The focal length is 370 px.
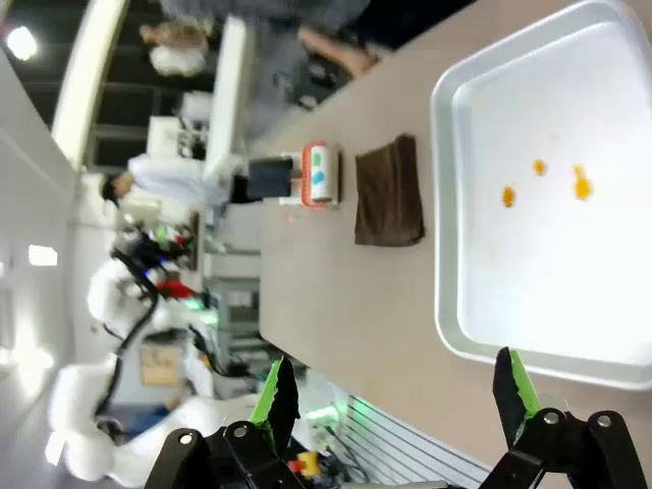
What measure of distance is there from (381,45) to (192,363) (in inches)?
105.96

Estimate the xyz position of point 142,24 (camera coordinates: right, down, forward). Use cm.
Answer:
(-272.9, -353.1, 445.9)

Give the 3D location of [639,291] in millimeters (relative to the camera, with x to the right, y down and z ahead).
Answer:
(270, 31, 231)

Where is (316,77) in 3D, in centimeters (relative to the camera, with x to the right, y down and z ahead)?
(-2.7, -114.3, 220.9)

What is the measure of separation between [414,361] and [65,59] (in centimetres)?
571.6

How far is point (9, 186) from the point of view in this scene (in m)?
2.371

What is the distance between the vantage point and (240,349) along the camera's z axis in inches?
93.92

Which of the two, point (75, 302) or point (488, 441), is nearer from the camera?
point (488, 441)

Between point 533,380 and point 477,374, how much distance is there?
7.7 cm

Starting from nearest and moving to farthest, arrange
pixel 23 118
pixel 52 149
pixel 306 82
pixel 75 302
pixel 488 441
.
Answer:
pixel 488 441 → pixel 306 82 → pixel 23 118 → pixel 52 149 → pixel 75 302

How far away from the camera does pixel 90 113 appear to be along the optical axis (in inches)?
166.19

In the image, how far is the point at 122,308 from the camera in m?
0.803

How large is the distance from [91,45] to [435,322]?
5.775 metres

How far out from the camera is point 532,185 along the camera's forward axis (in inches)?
13.37

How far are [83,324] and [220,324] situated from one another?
12.025ft

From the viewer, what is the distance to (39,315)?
324.4 cm

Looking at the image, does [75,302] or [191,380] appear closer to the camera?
[191,380]

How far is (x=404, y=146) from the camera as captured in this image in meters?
0.515

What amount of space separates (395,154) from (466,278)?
218 millimetres

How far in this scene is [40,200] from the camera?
3.235 metres

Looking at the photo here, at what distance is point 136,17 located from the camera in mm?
4376

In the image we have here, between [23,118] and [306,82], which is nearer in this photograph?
[306,82]

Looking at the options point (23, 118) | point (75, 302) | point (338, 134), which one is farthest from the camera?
point (75, 302)
